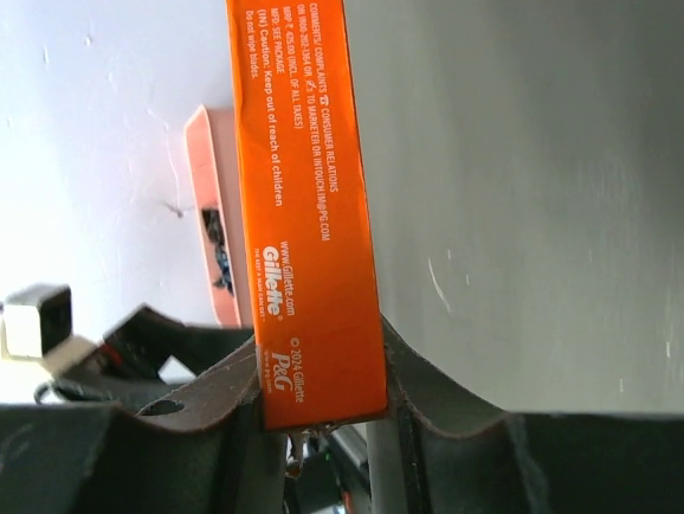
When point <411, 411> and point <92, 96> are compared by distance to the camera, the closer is point <411, 411>.
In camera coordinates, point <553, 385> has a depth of 9 in.
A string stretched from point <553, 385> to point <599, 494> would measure 9 in.
